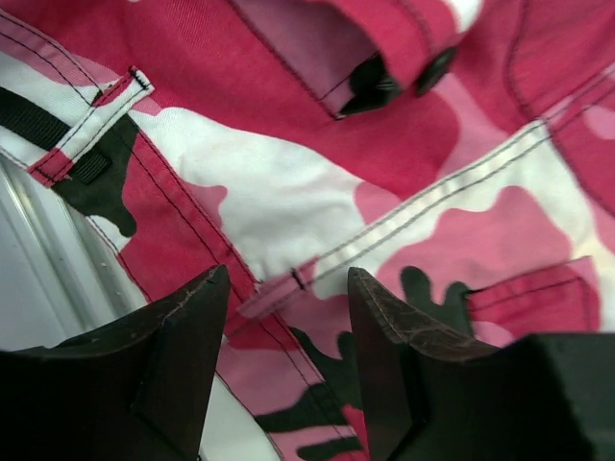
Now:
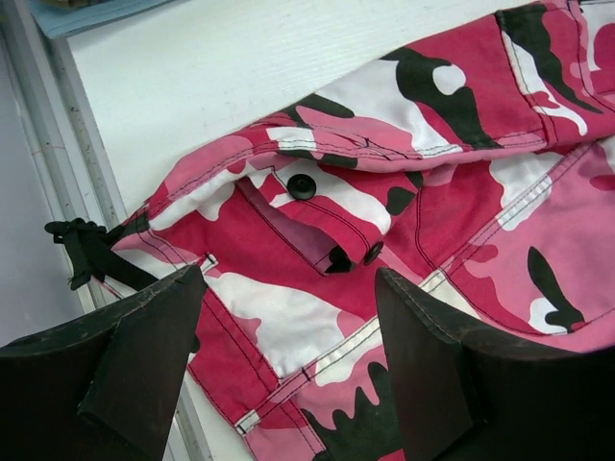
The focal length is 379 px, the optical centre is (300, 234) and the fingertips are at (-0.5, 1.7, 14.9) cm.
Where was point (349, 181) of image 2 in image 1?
out of view
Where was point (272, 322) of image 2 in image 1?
[246, 193]
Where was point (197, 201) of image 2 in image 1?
out of view
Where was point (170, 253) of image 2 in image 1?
[65, 64]
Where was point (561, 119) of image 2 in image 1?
out of view
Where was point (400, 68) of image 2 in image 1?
out of view
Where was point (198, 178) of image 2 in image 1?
out of view
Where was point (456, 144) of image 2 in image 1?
out of view
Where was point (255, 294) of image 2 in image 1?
[218, 146]
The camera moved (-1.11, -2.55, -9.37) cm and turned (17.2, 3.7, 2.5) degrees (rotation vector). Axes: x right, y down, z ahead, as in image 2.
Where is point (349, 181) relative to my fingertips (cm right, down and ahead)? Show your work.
In image 1: out of view, so can't triangulate
Estimated depth ~ 22.1 cm
Right of the camera = (x - centre x) * depth / focal length = (349 - 300) * 22.1 / 379 = 2.9 cm
Down from the camera = (y - centre y) * depth / focal length = (181 - 234) * 22.1 / 379 = -3.1 cm
From the fingertips = (right, down, depth) - fingertips = (2.9, -3.1, 22.1) - (-0.5, 1.7, 14.9) = (3.4, -4.8, 7.2) cm
Between the fingers? no
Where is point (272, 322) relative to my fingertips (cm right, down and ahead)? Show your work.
In image 1: (246, 193)
Lens distortion: small
Corrected for the turn = (246, 193) rotated by (-17.2, -3.7, -2.5) degrees = (220, 311)
Shift in x = 220 - 272 = -52 px
Pixels from centre = 220 - 300 = -80 px
Depth = (focal length * move right - pixels from centre * move ahead) / shift = (379 * (-1.11) - (-80) * (-9.37)) / (-52) = (-420.69 - 749.6) / (-52) = -1170.29 / (-52) = 22.5 cm
Right of the camera = (x - centre x) * depth / focal length = (272 - 300) * 22.5 / 379 = -1.7 cm
Down from the camera = (y - centre y) * depth / focal length = (322 - 234) * 22.5 / 379 = 5.2 cm
From the fingertips = (right, down, depth) - fingertips = (-1.7, 5.2, 22.5) - (-0.5, 1.7, 14.9) = (-1.2, 3.5, 7.6) cm
Between the fingers? no
